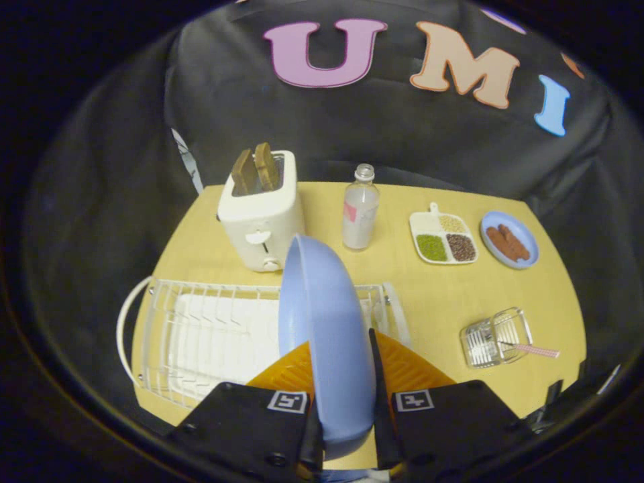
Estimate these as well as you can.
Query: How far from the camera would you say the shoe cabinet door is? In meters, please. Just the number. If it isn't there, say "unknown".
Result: unknown
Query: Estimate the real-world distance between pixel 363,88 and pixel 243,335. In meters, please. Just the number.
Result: 0.735
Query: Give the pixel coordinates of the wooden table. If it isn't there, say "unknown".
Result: 431,295
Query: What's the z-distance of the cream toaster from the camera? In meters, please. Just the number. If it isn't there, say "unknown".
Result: 0.322
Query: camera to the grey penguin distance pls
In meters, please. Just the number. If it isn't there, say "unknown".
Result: unknown
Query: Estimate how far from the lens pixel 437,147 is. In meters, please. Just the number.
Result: 0.584
